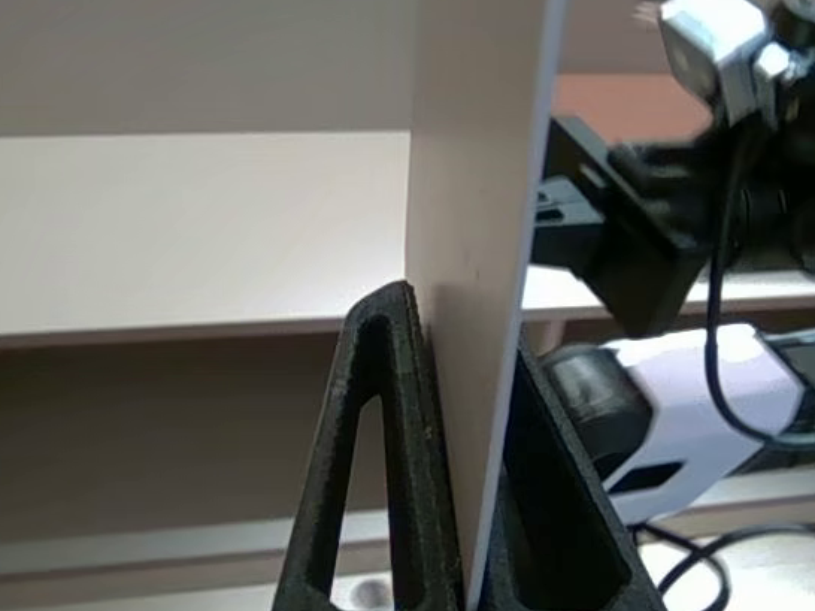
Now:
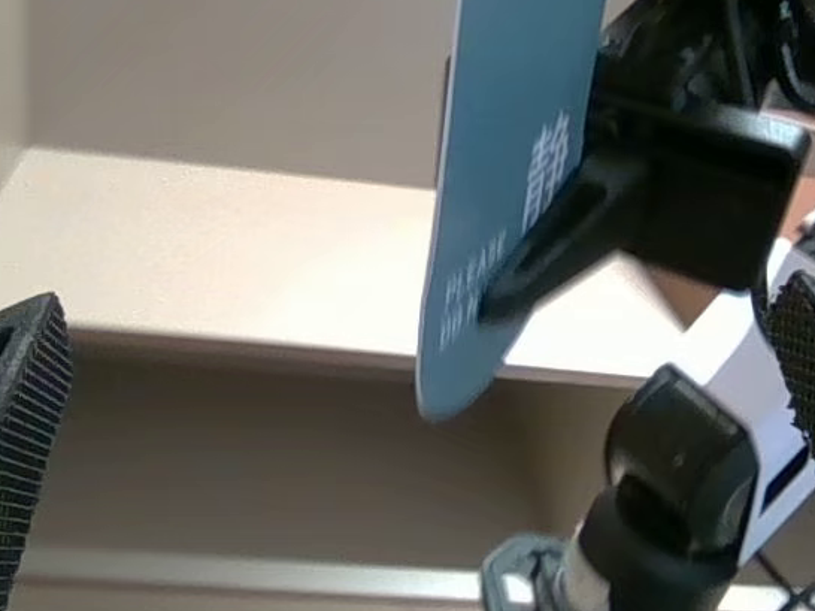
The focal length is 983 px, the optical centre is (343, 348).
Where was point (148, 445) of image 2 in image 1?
[76, 424]
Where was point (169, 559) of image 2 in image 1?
[112, 536]
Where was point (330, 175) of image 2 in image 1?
[221, 128]
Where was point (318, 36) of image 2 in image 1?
out of view
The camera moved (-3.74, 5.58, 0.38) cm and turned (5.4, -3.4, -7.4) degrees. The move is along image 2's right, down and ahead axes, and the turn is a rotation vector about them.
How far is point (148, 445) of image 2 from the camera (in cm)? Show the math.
In image 1: (76, 424)
Lens distortion: small
With the camera's turn undone = (76, 424) rotated by (-5.4, 3.4, 7.4) degrees = (122, 485)
Shift in y = 485 - 445 = 40 px
Pixels from centre = 485 - 348 = 137 px
Depth = (focal length * move down - pixels from centre * move ahead) / shift = (983 * 5.58 - 137 * 0.38) / 40 = (5485.14 - 52.06) / 40 = 5433.08 / 40 = 135.8 cm
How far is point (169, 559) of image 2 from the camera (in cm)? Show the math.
In image 1: (112, 536)
Lens distortion: small
With the camera's turn undone = (112, 536) rotated by (-5.4, 3.4, 7.4) degrees = (140, 603)
Shift in y = 603 - 559 = 44 px
Pixels from centre = 603 - 348 = 255 px
Depth = (focal length * move down - pixels from centre * move ahead) / shift = (983 * 5.58 - 255 * 0.38) / 44 = (5485.14 - 96.9) / 44 = 5388.24 / 44 = 122.5 cm
